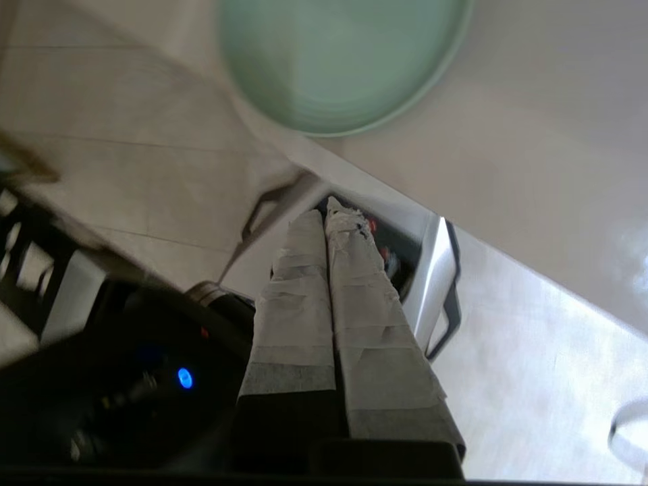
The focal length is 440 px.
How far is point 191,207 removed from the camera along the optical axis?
5.136 feet

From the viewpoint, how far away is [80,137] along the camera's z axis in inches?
67.25

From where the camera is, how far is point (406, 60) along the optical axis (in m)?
0.32

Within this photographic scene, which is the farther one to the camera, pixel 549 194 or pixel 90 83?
pixel 90 83

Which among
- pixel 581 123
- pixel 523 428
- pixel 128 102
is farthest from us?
pixel 128 102

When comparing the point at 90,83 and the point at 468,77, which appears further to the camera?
the point at 90,83

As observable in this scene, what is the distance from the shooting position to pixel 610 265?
303 mm

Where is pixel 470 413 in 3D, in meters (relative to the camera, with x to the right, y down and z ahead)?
(0.426, 0.499, 1.303)

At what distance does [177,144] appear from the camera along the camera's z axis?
60.31 inches

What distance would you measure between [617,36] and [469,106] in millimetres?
91

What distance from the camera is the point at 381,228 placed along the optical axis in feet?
3.41

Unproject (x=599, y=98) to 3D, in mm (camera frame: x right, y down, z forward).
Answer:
(176, -92, 291)

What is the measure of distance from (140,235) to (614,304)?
167.3cm

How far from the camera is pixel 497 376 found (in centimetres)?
125.7

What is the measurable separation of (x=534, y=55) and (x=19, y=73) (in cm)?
215.1

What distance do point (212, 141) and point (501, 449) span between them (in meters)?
1.32

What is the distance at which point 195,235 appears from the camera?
62.48 inches
